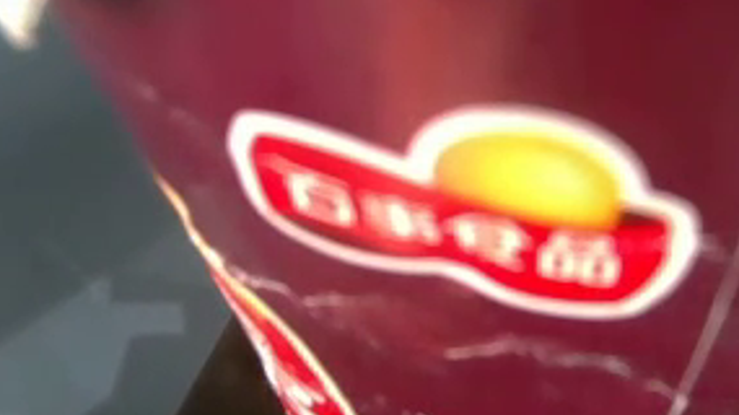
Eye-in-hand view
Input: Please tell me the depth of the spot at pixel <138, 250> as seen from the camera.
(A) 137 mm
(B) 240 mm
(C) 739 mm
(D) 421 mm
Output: B
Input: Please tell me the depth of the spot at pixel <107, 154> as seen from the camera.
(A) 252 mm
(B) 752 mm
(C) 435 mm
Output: A
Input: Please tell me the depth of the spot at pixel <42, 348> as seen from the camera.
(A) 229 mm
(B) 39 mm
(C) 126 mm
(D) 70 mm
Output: A
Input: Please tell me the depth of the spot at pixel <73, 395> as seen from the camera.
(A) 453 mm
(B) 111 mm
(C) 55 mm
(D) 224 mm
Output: D
